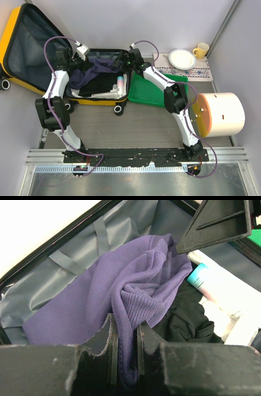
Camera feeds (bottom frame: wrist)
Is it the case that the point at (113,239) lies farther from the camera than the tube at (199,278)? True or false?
True
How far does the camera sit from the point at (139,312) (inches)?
4.7 in
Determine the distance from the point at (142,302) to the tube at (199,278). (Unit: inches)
8.4 in
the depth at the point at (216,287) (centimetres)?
28.2 cm
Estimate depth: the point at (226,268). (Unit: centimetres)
30.0 cm
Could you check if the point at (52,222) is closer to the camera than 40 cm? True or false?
True
